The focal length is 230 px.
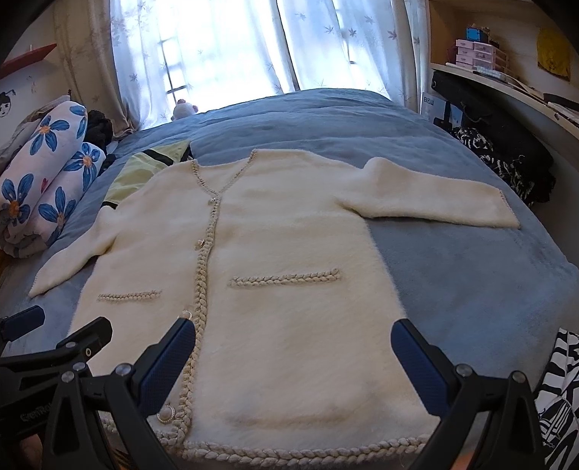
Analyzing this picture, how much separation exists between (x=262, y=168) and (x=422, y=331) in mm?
456

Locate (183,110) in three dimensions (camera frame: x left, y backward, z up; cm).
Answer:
(66.2, -120.1, 79.2)

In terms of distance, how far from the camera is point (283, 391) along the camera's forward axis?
0.187 m

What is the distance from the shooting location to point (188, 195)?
1.581 feet

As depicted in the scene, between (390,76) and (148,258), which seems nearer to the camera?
(148,258)

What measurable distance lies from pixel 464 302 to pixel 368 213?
0.212 m

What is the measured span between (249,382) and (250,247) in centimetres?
19.7

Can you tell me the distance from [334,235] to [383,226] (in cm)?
8.7

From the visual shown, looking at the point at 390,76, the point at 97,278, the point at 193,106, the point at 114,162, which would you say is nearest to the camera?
the point at 97,278

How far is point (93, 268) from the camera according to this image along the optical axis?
35.8 cm

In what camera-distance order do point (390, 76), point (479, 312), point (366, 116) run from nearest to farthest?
point (479, 312) < point (366, 116) < point (390, 76)

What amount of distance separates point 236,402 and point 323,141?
0.624 m

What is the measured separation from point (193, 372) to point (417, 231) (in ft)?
1.229

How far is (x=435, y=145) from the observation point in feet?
1.850

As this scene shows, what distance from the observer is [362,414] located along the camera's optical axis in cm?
15.7

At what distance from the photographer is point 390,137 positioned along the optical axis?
0.616 metres

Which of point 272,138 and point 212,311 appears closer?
point 212,311

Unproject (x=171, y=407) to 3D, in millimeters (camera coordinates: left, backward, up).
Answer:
(120, -162, -170)

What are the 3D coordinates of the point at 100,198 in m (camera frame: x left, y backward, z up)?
(0.681, -0.626, 0.148)

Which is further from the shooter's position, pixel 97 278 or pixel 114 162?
pixel 114 162

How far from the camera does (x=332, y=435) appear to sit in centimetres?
14.5

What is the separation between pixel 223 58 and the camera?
3.367 ft

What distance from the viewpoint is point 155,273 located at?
32.6 cm
